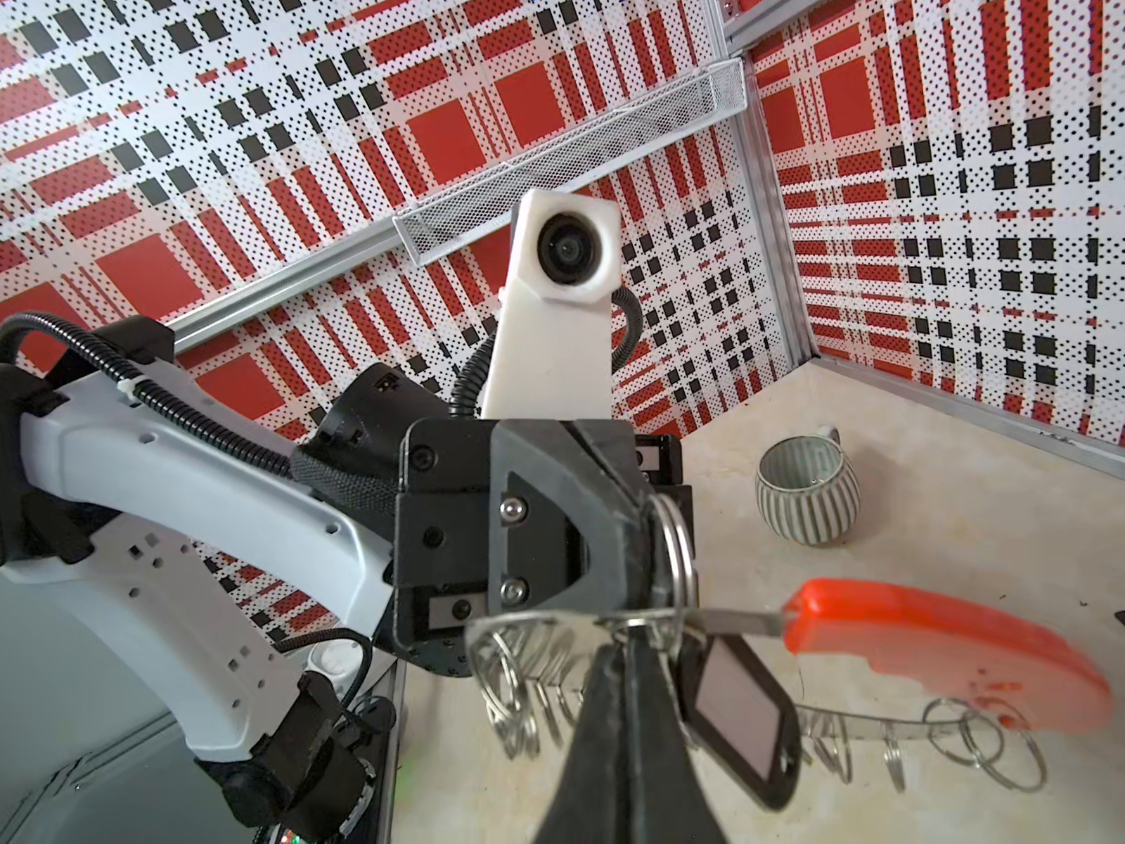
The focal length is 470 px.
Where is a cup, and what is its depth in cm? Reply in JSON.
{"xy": [806, 455], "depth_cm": 51.3}
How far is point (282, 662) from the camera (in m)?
0.38
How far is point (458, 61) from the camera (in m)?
0.57
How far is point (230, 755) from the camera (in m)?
0.34
